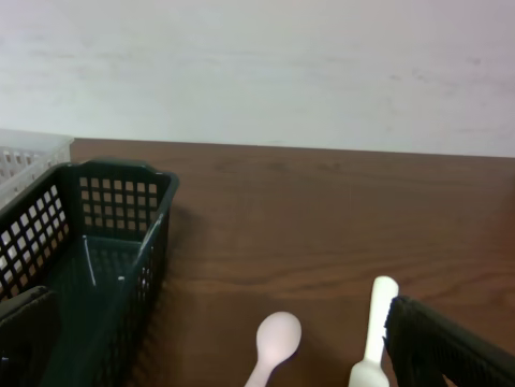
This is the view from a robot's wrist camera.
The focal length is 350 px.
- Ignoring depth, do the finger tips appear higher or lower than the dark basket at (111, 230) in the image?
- Lower.
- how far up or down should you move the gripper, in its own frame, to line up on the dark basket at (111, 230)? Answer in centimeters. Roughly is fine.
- Down: 12 centimeters.
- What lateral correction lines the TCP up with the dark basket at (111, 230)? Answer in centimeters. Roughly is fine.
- Left: 12 centimeters.
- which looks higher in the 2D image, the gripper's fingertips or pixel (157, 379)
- The gripper's fingertips.
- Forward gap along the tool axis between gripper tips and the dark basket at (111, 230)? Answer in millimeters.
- Approximately 247 millimeters.
